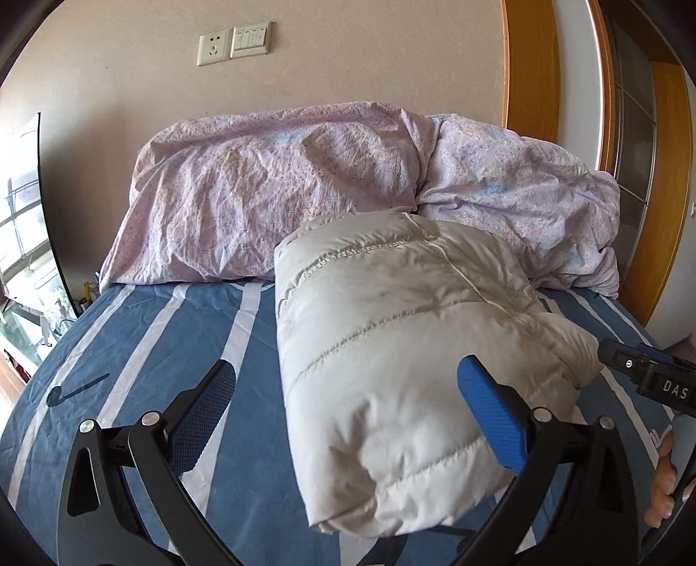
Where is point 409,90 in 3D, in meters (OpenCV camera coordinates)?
(0.124, -0.382, 0.424)

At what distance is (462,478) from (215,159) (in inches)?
19.20

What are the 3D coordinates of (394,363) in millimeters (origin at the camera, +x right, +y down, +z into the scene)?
(26, 45, 144)

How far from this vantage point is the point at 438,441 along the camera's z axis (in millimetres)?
111

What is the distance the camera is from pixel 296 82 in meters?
0.417

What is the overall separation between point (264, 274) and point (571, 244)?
585 millimetres

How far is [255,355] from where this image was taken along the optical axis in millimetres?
285

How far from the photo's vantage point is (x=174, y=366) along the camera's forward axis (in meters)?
0.251

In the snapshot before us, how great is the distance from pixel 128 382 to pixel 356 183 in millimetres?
418

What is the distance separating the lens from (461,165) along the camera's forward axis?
1.280ft

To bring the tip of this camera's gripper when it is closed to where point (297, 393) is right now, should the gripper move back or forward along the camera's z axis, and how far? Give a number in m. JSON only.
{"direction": "forward", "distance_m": 0.031}

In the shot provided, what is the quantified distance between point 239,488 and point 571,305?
23.78 inches

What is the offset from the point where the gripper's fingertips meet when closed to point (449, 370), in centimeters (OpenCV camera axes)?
(5.5, 1.2, 0.2)

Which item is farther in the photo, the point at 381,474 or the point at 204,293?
the point at 204,293

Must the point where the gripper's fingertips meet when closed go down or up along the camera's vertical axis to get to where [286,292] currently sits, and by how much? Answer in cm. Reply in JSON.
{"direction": "up", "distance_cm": 2.6}

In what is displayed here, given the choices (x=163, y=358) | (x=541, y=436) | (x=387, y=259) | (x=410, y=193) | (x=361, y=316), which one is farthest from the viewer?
(x=410, y=193)

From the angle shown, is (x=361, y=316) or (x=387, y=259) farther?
(x=387, y=259)

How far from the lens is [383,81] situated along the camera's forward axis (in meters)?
0.416

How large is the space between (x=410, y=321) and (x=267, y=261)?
26.6cm

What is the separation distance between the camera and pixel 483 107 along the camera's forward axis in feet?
1.401

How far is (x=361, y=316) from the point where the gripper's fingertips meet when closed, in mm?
45

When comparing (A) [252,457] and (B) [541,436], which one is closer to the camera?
(B) [541,436]

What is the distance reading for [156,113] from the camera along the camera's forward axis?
41.6 cm

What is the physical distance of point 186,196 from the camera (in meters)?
0.362

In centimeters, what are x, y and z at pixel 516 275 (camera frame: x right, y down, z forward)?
(18.5, -0.8, 25.2)

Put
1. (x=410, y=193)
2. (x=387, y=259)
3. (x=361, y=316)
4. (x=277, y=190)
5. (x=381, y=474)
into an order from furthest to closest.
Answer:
(x=410, y=193), (x=277, y=190), (x=387, y=259), (x=361, y=316), (x=381, y=474)

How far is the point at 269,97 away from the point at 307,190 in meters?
0.273
